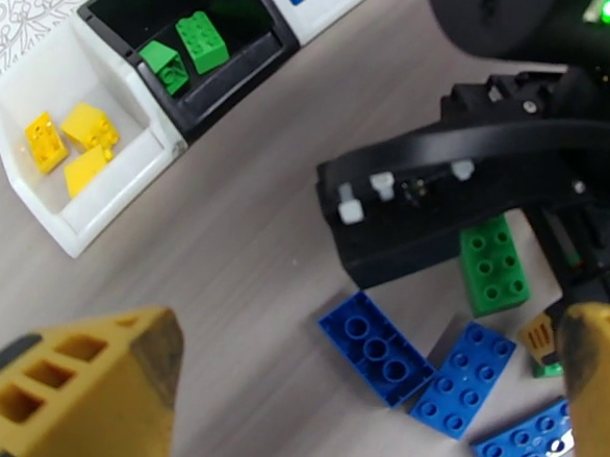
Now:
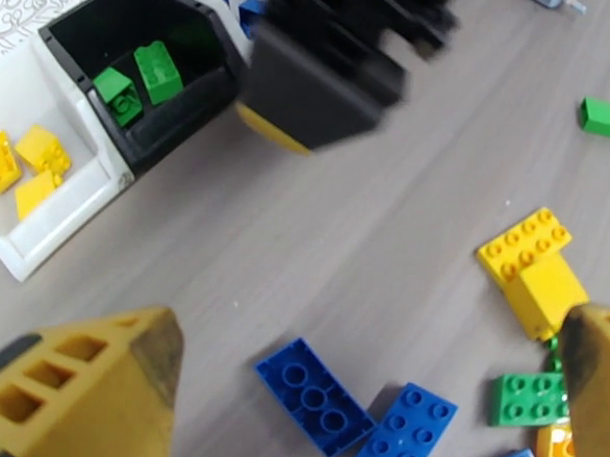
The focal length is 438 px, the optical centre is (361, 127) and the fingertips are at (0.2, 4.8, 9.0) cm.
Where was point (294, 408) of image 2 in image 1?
[357, 360]
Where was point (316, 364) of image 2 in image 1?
[378, 316]
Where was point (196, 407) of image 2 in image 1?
[260, 363]
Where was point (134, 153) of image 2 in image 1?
[187, 121]
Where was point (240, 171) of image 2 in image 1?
[295, 130]
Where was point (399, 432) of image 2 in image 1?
[463, 370]
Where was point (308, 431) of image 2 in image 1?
[371, 381]
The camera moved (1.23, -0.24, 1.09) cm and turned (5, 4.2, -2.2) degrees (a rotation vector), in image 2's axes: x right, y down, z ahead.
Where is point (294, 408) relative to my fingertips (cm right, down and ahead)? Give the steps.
In image 1: (357, 360)
Lens distortion: too large to triangulate
Depth ≈ 18.4 cm
Right of the camera ≈ -3.4 cm
Down from the camera ≈ 14.3 cm
From the fingertips = (right, down, depth) - fingertips = (-3.4, 14.3, 18.4) - (0.2, 4.8, 9.0) = (-3.6, 9.5, 9.4) cm
Between the fingers? no
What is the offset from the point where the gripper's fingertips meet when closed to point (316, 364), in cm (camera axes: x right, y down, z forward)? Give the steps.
In image 1: (378, 316)
Lens distortion: too large to triangulate
Depth ≈ 20.1 cm
Right of the camera ≈ -2.3 cm
Down from the camera ≈ 12.4 cm
From the fingertips = (right, down, depth) - fingertips = (-2.3, 12.4, 20.1) - (0.2, 4.8, 9.0) = (-2.5, 7.6, 11.1) cm
Between the fingers? no
